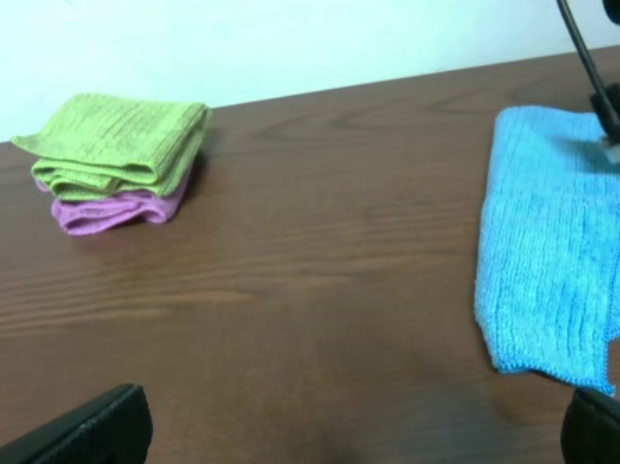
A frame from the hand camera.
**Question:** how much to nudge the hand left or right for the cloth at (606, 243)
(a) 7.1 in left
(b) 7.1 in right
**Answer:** (b) 7.1 in right

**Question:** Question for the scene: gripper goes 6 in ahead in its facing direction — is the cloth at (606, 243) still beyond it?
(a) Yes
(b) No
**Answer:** (a) Yes

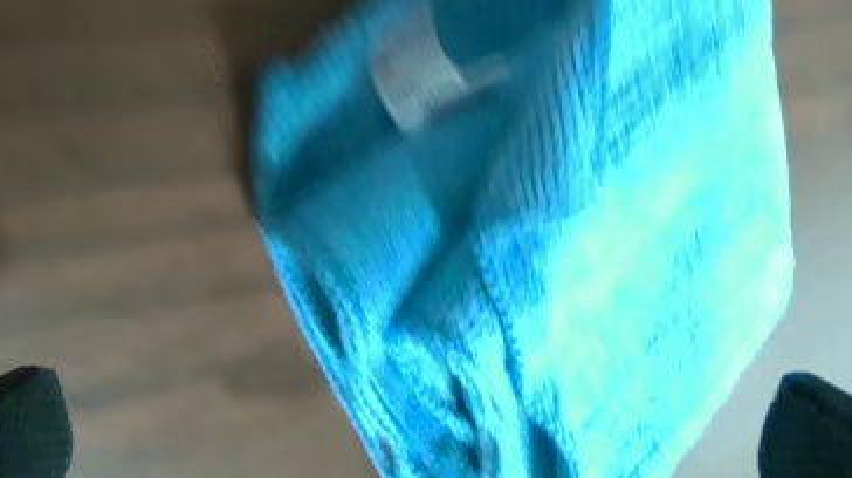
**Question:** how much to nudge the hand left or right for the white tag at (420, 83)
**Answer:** 0.1 in right

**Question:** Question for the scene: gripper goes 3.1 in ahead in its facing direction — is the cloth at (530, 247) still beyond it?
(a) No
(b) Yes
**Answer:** (a) No

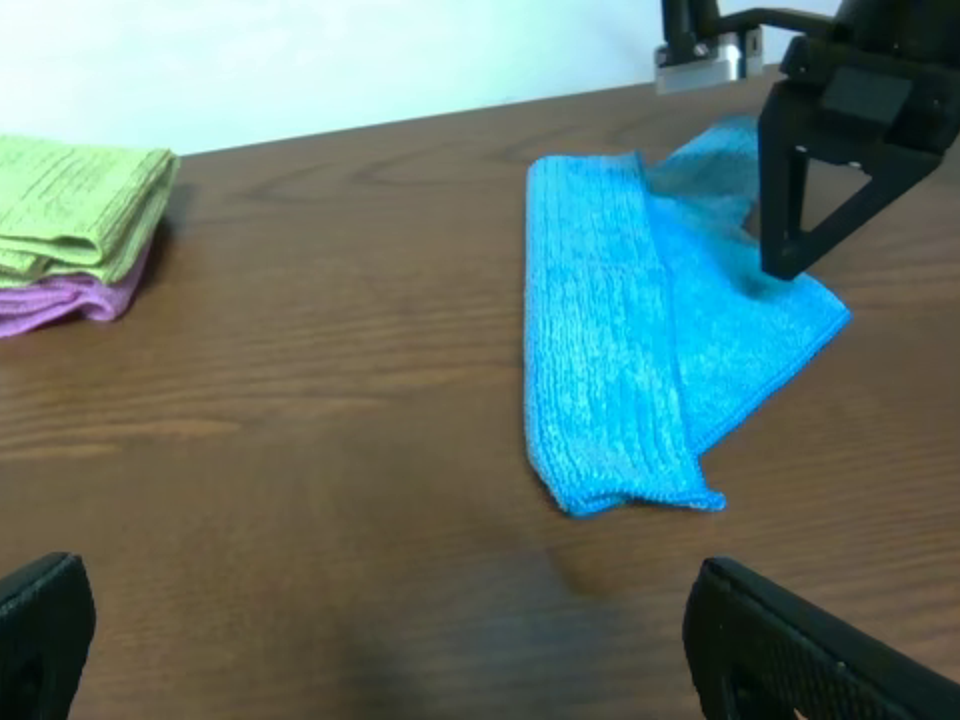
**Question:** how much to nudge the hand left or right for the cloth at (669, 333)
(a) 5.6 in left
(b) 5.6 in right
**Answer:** (b) 5.6 in right

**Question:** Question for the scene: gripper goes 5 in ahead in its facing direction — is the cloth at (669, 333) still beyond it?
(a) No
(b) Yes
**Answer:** (b) Yes

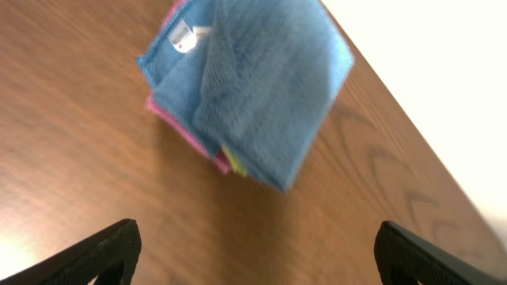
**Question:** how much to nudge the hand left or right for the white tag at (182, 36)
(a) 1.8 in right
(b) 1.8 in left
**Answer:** (b) 1.8 in left

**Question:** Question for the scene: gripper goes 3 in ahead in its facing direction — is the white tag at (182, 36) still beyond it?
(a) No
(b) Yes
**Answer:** (b) Yes

